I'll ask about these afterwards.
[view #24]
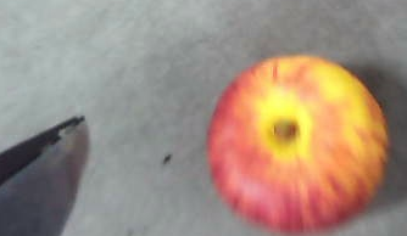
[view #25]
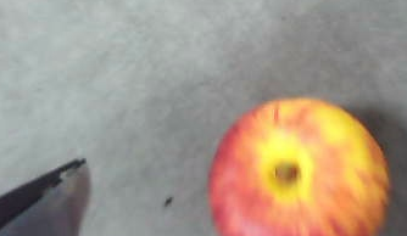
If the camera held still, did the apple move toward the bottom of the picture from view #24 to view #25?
Yes
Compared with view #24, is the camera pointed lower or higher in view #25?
Higher
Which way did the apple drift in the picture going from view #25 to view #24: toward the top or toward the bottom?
Toward the top
